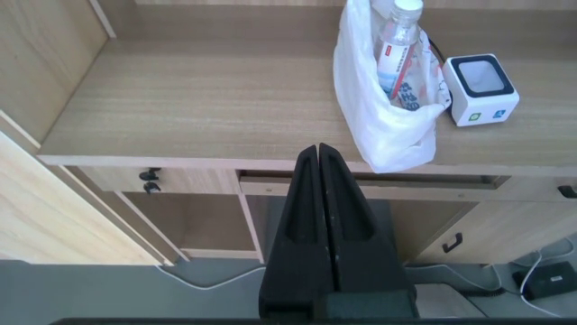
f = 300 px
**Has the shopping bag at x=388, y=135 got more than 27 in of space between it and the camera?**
No

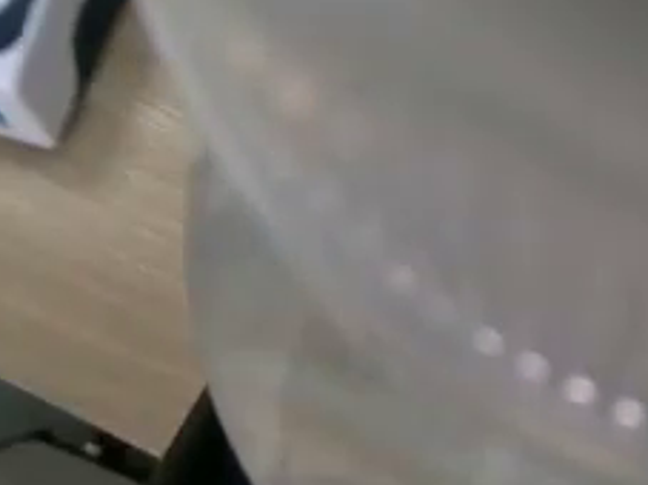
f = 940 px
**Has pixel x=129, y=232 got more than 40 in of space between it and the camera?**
No

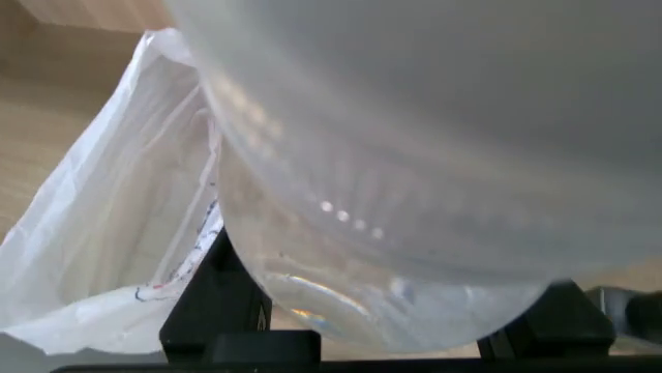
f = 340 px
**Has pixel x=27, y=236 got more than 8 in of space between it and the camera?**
Yes

